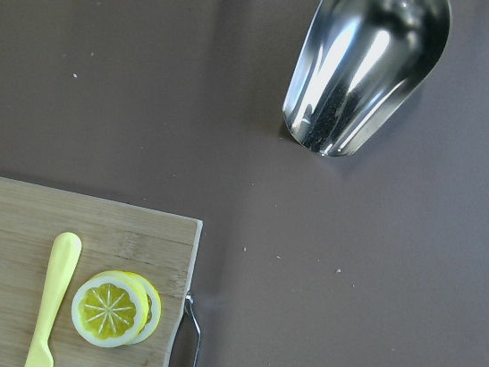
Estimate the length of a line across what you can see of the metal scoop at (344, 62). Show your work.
Actual span ≈ 9.0 cm
Edge pixels: (302, 48), (415, 88)
Span in the image = √((415 − 302)² + (88 − 48)²) = 120 px
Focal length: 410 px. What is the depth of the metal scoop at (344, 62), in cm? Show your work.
Depth = focal length × actual span ÷ span in the image = 410 × 9.0 ÷ 120 = 30.8 cm
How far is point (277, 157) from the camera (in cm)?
34.6
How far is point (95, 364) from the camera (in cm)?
34.0
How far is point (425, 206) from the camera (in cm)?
34.1
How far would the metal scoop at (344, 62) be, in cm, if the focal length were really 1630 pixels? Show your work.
Depth = focal length × actual span ÷ span in the image = 1630 × 9.0 ÷ 120 = 122.2 cm
